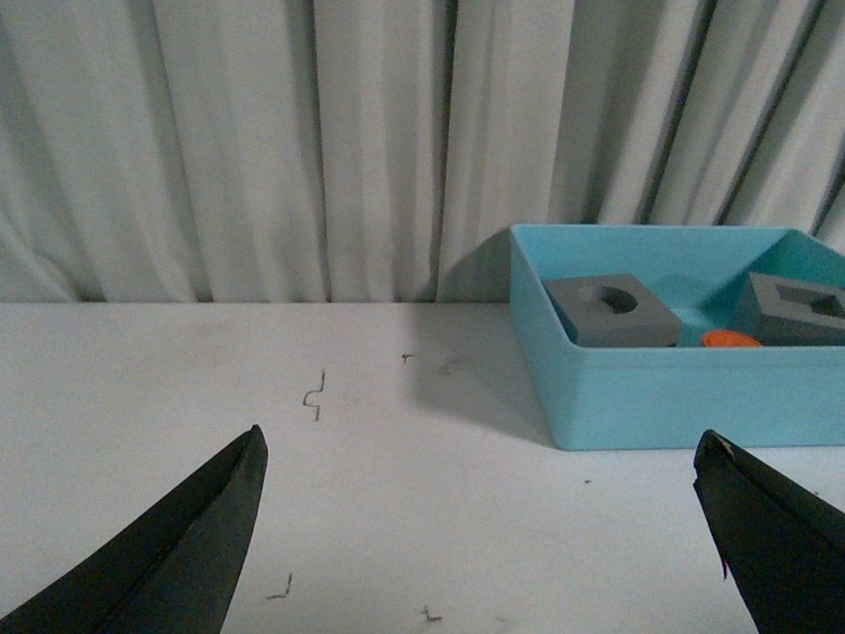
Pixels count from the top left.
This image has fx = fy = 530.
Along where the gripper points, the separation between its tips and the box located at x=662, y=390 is 227mm.
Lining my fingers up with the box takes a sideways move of 165mm to the right.
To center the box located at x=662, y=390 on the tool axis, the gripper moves 165mm to the right and 161mm down.
